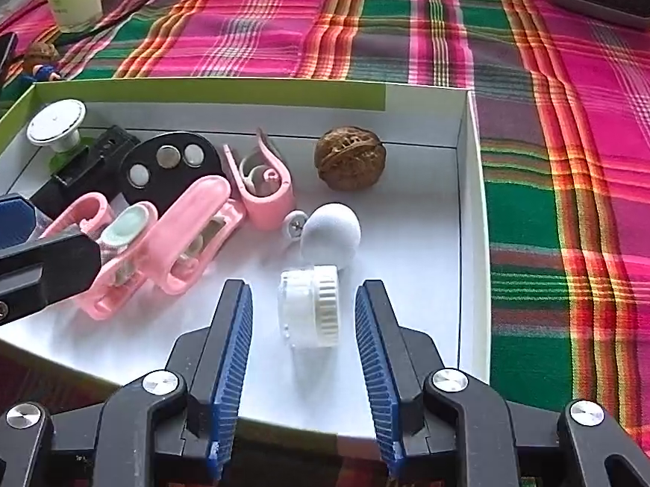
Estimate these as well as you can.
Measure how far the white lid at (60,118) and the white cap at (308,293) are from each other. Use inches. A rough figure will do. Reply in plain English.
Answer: The estimated distance from the white cap at (308,293) to the white lid at (60,118) is 6 in.
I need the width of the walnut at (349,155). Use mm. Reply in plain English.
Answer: Width-wise, the walnut at (349,155) comes in at 30 mm.
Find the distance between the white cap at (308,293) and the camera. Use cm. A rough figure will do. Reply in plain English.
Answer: The white cap at (308,293) is at a depth of 14 cm.
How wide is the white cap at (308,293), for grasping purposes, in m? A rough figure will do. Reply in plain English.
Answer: For the white cap at (308,293), the width is 0.02 m.
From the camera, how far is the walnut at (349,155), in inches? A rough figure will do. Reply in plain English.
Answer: The distance from the camera to the walnut at (349,155) is 7 in.
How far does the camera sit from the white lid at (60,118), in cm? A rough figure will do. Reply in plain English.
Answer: The distance from the camera to the white lid at (60,118) is 21 cm.
